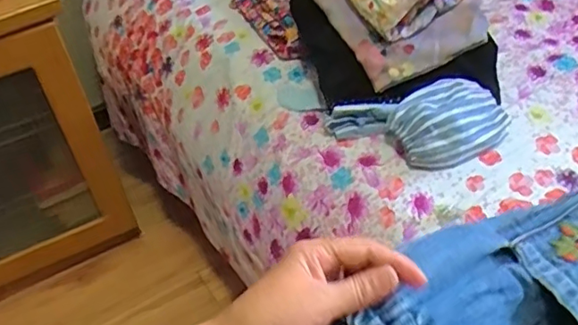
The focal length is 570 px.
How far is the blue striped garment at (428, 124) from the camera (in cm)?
65.5
